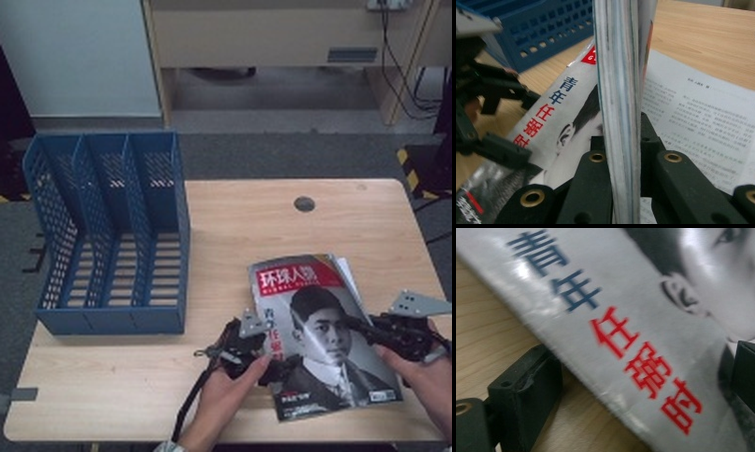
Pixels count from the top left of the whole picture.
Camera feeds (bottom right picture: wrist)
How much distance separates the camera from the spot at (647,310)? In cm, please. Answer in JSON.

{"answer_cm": 8.0}

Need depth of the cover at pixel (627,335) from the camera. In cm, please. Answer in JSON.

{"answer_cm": 7.2}

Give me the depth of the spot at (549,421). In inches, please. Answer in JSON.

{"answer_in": 3.8}

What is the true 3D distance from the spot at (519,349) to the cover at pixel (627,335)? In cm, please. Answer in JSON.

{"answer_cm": 6.3}

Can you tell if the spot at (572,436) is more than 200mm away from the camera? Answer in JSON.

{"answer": false}

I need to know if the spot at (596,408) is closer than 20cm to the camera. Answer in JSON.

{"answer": true}

